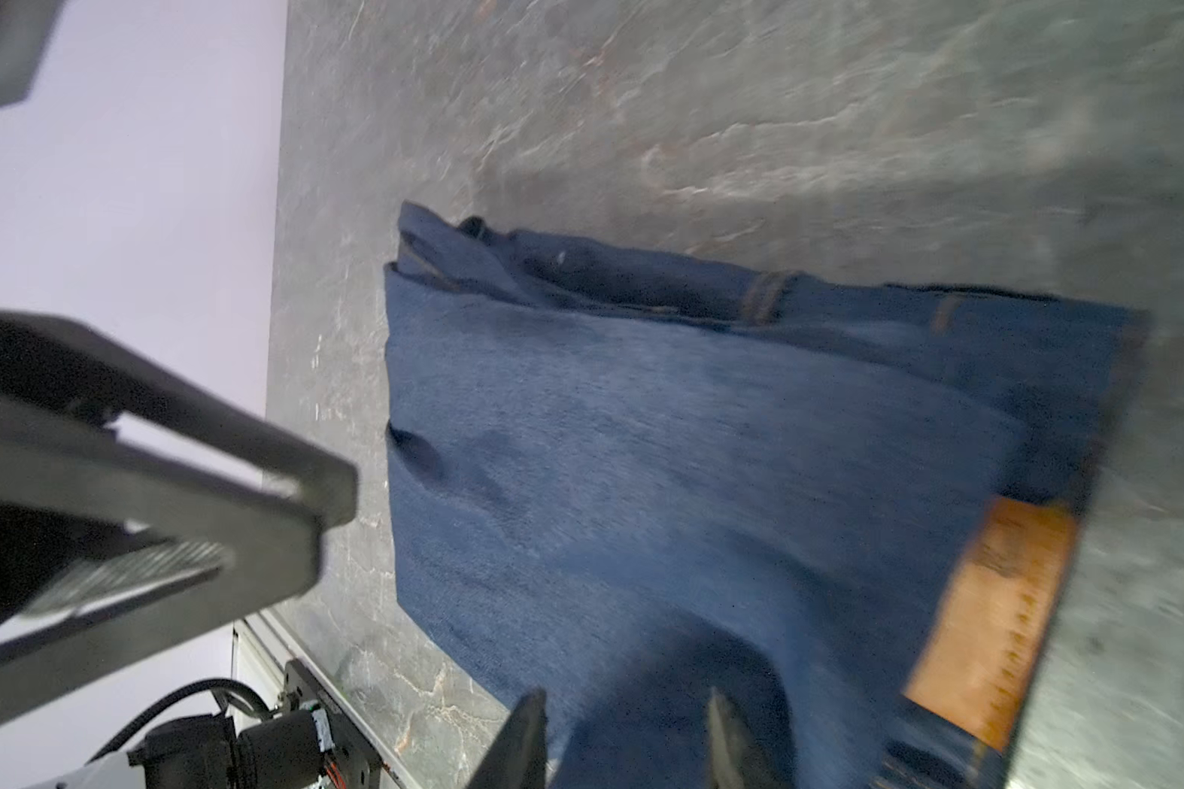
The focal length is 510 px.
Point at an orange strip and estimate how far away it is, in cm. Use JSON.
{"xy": [975, 666], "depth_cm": 14.6}
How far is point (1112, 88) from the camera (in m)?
0.138
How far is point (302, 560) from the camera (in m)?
0.106
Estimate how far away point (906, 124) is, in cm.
16.9
